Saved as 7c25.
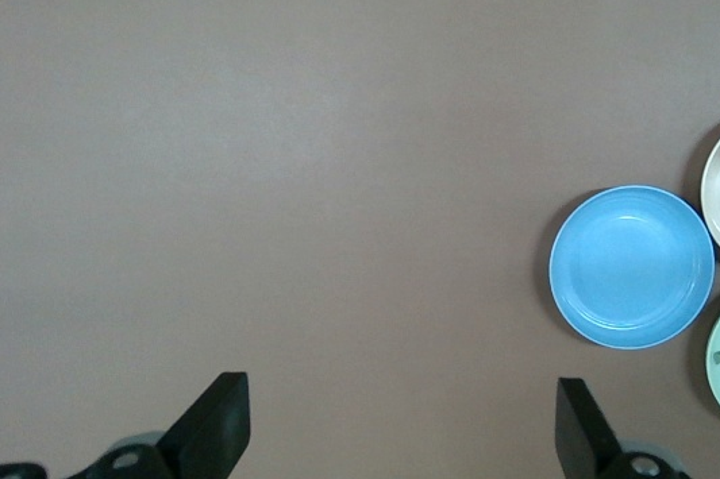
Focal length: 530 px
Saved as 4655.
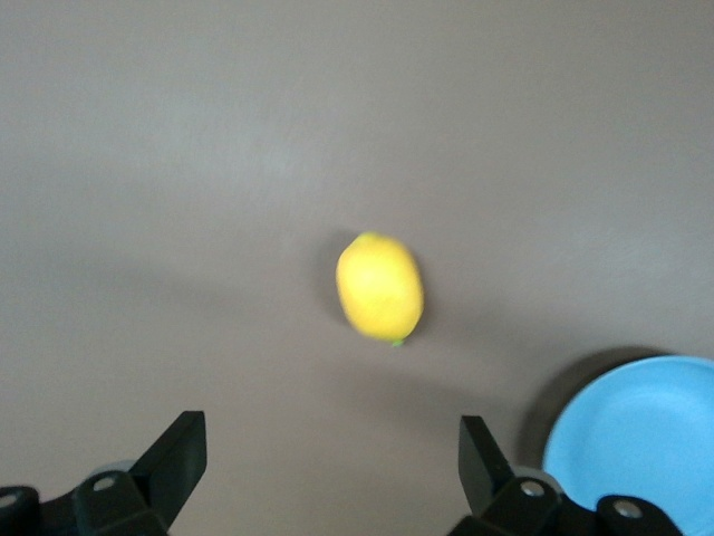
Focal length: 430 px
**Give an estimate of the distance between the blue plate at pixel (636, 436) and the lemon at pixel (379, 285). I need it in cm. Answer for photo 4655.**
26.2

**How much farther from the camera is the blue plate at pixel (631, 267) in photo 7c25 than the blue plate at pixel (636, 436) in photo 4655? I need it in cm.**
26.5

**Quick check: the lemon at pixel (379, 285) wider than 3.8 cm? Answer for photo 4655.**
yes

